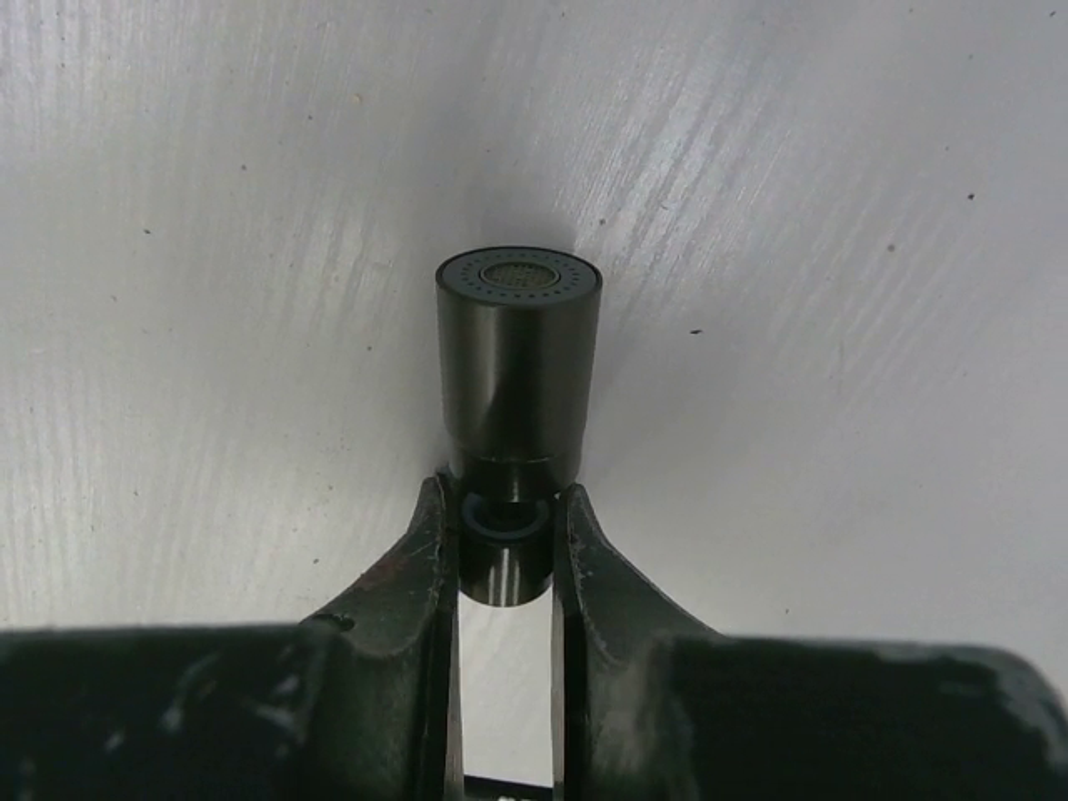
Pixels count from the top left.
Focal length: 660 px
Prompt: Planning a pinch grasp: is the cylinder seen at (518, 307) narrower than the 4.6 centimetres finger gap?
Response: Yes.

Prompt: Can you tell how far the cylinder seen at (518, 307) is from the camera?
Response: ~100 millimetres.

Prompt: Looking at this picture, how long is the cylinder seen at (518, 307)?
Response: ~46 millimetres.

